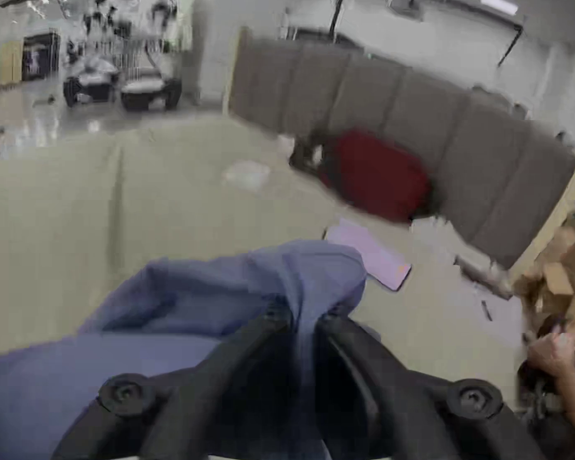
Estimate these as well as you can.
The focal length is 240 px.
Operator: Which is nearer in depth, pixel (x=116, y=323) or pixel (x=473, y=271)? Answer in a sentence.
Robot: Of pixel (x=116, y=323) and pixel (x=473, y=271), the lower depth value goes to pixel (x=116, y=323).
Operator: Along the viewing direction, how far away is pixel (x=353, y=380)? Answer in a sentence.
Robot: From the lens, pixel (x=353, y=380) is about 66 millimeters away.
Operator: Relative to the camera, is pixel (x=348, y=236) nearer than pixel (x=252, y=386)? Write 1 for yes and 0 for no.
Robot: 0
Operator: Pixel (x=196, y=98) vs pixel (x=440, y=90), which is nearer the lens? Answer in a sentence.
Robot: Between pixel (x=196, y=98) and pixel (x=440, y=90), the one more in the foreground is pixel (x=440, y=90).
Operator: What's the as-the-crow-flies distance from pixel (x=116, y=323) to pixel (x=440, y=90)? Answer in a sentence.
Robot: The segment joining pixel (x=116, y=323) and pixel (x=440, y=90) has a length of 653 millimeters.
